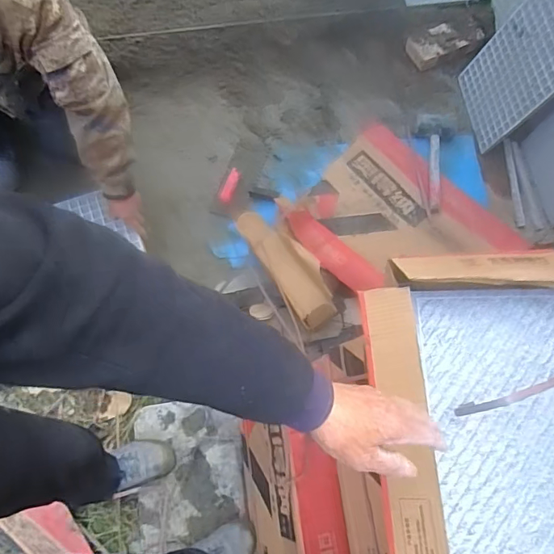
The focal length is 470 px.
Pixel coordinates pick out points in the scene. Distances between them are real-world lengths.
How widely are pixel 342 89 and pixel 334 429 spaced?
142.0cm

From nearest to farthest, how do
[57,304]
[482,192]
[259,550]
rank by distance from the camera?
1. [57,304]
2. [259,550]
3. [482,192]

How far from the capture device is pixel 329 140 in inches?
61.34

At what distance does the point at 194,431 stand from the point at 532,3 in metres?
1.442

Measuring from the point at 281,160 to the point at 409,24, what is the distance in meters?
0.637

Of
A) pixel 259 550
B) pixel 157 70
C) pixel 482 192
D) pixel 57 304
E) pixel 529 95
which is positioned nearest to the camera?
pixel 57 304

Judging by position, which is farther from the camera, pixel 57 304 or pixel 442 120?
pixel 442 120

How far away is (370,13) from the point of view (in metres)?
1.606

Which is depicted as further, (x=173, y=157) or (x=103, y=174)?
(x=173, y=157)

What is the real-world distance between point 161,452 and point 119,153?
0.738m

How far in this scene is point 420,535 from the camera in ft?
1.842

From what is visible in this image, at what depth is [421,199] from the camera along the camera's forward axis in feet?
4.725

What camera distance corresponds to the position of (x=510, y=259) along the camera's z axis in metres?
0.676

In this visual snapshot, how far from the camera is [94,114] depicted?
1.027m

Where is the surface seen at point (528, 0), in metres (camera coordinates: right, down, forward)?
(0.669, -0.735, 1.253)

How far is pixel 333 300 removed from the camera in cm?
137.0

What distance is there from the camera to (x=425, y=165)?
1465 millimetres

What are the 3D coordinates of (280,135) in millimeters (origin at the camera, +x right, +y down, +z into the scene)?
(12, -475, 1579)

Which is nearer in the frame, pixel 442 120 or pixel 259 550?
pixel 259 550

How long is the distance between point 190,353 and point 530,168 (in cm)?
145.2

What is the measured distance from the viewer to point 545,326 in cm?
67.9

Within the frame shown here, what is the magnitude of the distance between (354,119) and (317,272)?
573mm

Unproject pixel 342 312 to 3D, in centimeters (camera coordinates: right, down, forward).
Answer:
(19.1, 10.4, 136.7)
